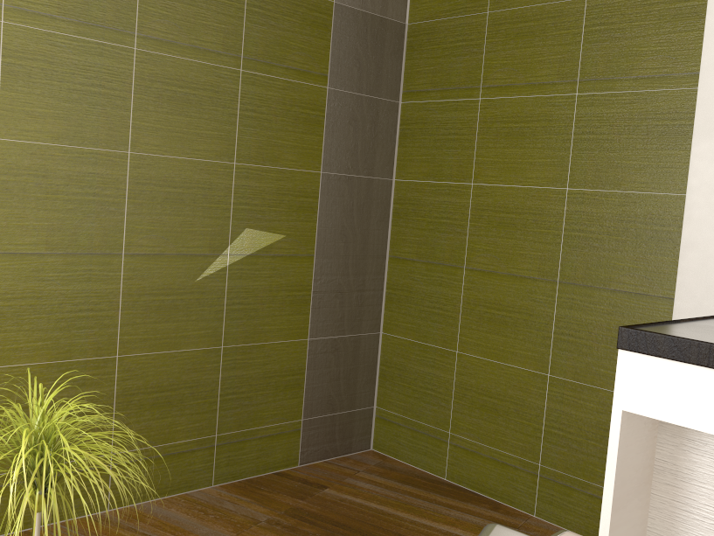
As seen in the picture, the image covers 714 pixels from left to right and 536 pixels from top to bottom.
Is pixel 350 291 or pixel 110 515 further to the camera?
pixel 350 291

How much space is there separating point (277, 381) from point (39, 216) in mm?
1435

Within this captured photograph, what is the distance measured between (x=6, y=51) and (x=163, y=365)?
4.62 feet

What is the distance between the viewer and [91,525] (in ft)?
10.1

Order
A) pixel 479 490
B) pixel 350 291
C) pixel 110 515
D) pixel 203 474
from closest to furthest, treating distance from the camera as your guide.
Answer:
pixel 110 515 → pixel 203 474 → pixel 479 490 → pixel 350 291

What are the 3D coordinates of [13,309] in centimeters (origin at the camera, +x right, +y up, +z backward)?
(-128, -16, -285)

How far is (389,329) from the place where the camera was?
13.9 feet

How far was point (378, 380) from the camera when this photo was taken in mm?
4294

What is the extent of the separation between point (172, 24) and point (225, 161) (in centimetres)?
62

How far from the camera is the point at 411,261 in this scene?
13.5 ft

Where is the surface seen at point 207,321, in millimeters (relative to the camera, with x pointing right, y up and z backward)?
(-672, -239, -3462)

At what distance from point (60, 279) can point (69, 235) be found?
17 cm

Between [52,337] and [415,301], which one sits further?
[415,301]

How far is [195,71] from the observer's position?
3.26 meters

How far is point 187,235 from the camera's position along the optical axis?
131 inches

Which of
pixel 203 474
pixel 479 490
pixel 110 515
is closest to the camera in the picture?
pixel 110 515

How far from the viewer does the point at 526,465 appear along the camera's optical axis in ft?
11.9

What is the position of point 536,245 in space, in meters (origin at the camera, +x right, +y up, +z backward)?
(0.82, 0.10, -3.57)

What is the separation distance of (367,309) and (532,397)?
39.9 inches

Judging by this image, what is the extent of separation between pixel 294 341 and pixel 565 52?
1.85 meters

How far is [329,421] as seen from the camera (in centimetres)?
407

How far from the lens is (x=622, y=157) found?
3275 millimetres

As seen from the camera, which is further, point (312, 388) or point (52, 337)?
point (312, 388)
